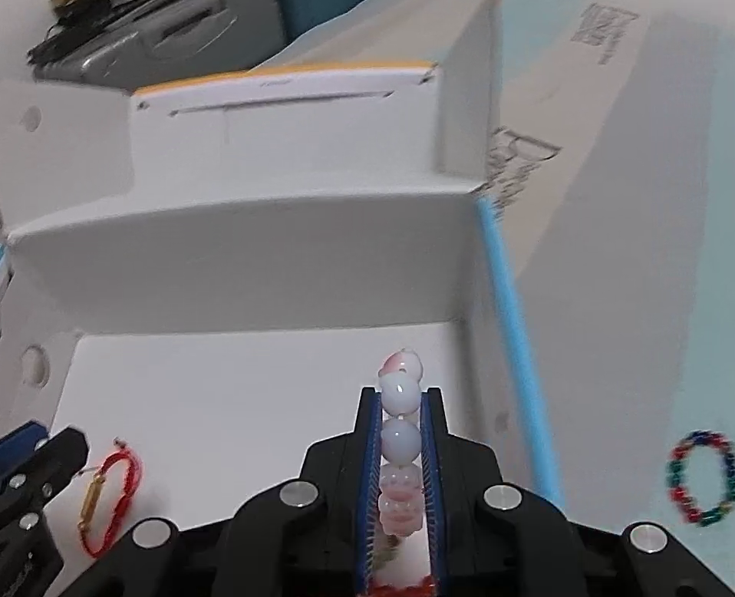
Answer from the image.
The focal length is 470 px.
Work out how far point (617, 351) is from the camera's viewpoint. Around 30.8 cm.
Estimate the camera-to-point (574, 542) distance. Point (574, 542) sits about 5.9 cm away.
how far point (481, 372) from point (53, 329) I get 32.7 cm.
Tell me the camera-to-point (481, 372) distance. 27.7 cm, roughly.
